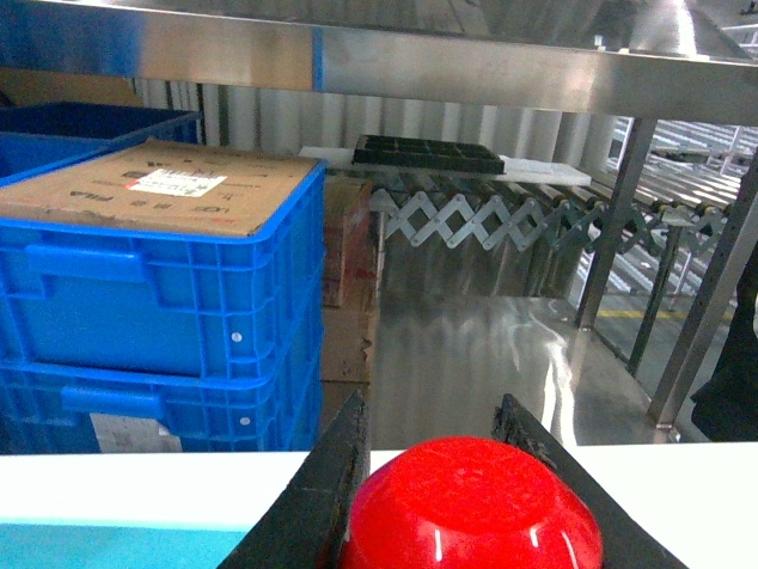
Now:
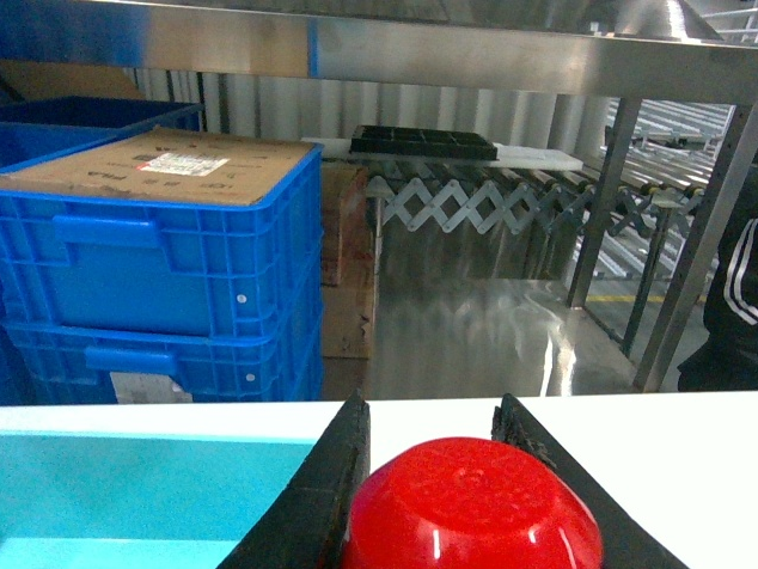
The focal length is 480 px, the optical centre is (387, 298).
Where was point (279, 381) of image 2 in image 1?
[276, 421]
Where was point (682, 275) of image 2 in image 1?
[702, 302]
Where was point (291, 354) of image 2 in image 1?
[289, 389]
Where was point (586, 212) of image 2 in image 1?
[594, 228]
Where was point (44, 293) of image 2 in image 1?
[17, 328]
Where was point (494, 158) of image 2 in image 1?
[501, 172]
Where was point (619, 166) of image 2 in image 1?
[633, 186]
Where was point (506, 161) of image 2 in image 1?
[512, 175]
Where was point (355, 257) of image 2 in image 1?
[357, 275]
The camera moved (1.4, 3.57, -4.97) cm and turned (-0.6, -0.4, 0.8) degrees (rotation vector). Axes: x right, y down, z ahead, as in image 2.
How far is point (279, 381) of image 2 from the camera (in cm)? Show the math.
Match in image 1: (276, 421)
Lens distortion: small
Without the rotation = (276, 421) rotated by (0.6, 0.4, -0.8) degrees = (281, 417)
Shift in y = 417 − 381 = 36 px
Pixels from centre = 417 − 298 = 119 px
Depth = (focal length × move down − pixels from centre × move ahead) / shift = (480 × 3.57 − 119 × (-4.97)) / 36 = (1713.6 − (-591.43)) / 36 = 2305.03 / 36 = 64.0 cm
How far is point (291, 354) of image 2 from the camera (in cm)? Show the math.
Match in image 1: (289, 389)
Lens distortion: small
Without the rotation = (289, 389) rotated by (0.6, 0.4, -0.8) degrees = (294, 385)
Shift in y = 385 − 354 = 31 px
Pixels from centre = 385 − 298 = 87 px
Depth = (focal length × move down − pixels from centre × move ahead) / shift = (480 × 3.57 − 87 × (-4.97)) / 31 = (1713.6 − (-432.39)) / 31 = 2145.99 / 31 = 69.2 cm
